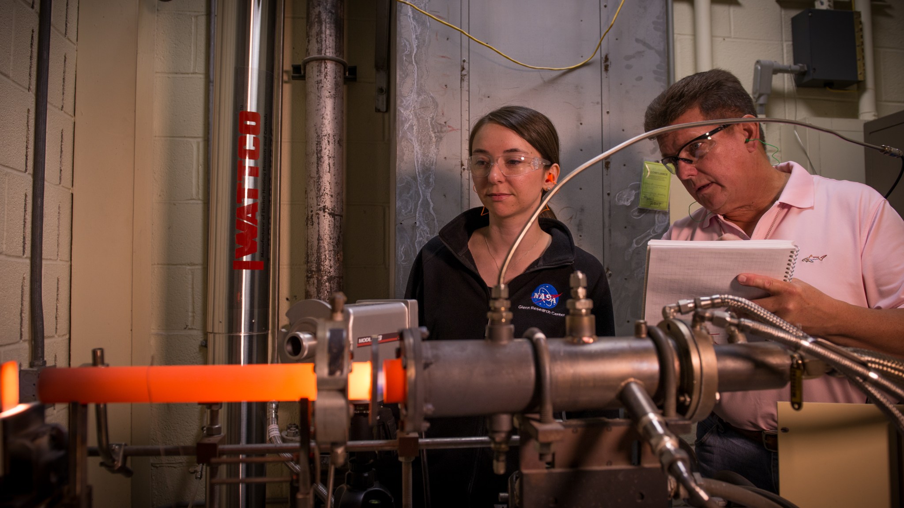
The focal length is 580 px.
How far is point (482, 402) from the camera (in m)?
0.694
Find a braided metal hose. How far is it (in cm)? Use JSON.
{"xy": [747, 310], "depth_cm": 76.7}
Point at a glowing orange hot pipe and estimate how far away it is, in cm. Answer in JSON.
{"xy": [193, 383], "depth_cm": 70.5}
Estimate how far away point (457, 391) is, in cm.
68.4
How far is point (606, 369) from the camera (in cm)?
71.1
